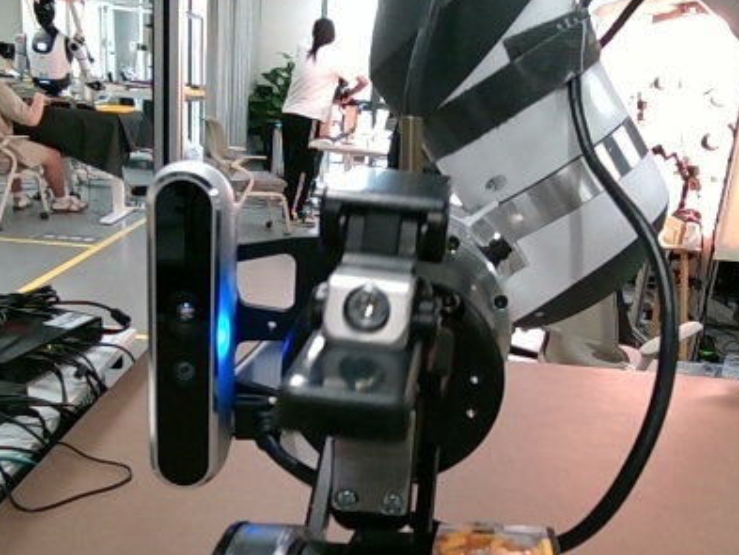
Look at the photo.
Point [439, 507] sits 90.8 centimeters from the camera.
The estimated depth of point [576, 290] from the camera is 33.4 centimeters.
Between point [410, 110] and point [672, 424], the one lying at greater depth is point [672, 424].
